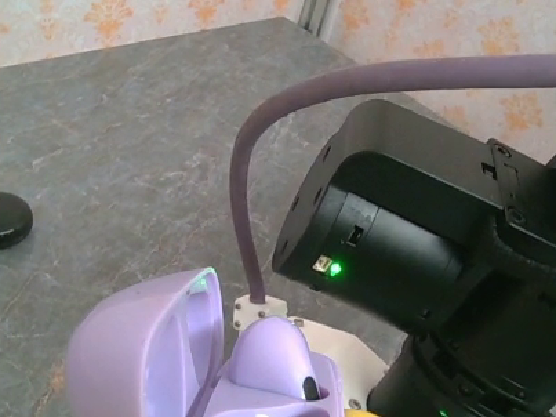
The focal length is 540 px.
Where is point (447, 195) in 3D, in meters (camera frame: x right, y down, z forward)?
(0.051, -0.004, 0.166)

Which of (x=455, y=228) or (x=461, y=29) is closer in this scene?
(x=455, y=228)

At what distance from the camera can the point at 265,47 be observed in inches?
28.70

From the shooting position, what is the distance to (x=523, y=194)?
179mm

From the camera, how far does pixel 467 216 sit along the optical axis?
16.9 cm

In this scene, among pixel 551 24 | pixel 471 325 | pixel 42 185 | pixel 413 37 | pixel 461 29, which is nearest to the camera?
pixel 471 325

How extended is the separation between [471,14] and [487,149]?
581 mm

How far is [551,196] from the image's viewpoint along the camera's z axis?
18.5 cm

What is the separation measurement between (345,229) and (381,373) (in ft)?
0.382

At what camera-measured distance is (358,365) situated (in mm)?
259

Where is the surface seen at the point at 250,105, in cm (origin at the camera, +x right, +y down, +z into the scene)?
(-3.1, -11.3, 60.9)

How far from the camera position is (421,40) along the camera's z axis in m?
0.759

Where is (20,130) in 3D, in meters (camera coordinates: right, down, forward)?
(-0.230, -0.069, 0.480)

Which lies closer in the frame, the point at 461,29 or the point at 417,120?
the point at 417,120

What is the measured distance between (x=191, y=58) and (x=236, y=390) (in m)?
0.624

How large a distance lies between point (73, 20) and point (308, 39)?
0.332m

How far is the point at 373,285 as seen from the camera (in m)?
0.181

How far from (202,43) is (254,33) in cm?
9.2

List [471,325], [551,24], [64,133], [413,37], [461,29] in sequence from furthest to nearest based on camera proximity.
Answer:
1. [413,37]
2. [461,29]
3. [551,24]
4. [64,133]
5. [471,325]

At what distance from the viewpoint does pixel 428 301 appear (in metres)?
0.182

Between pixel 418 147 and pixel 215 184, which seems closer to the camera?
pixel 418 147

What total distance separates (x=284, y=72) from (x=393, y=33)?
0.643 ft

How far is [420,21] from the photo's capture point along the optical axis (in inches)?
29.63
